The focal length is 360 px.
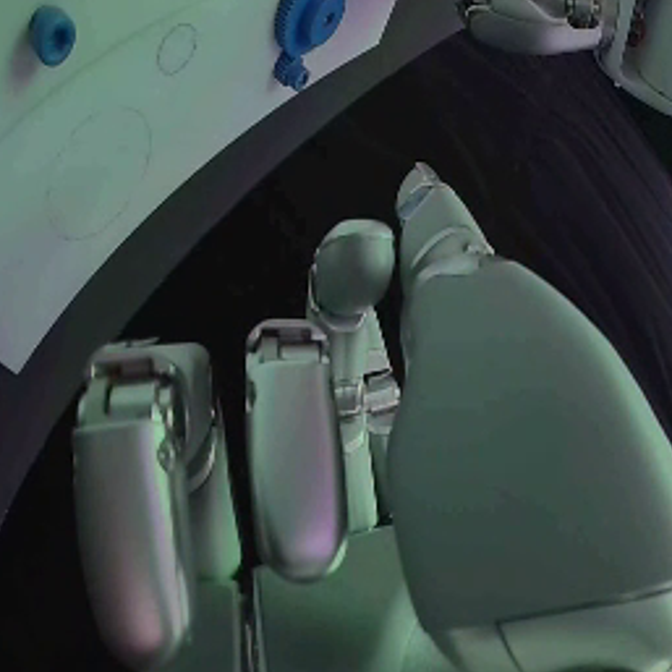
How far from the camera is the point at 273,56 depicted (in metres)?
0.22

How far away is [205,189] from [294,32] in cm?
12.1

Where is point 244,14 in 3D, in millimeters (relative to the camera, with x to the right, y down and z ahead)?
(-60, -141, 168)

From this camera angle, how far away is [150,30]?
0.418 ft

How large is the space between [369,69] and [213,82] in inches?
10.61

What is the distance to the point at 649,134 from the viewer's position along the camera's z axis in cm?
160.1

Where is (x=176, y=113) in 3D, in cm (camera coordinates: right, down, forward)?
(-9.6, -9.7, 18.1)

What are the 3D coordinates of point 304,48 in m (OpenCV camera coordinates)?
(-0.030, -0.156, 0.215)

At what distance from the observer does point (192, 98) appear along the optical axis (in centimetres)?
18.3

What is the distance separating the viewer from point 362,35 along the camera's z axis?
29.8 cm

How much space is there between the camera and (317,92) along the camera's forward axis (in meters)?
0.32

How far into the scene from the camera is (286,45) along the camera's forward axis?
0.20 m

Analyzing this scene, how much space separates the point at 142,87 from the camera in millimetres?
147

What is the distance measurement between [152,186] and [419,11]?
370 mm

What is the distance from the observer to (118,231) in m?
0.20
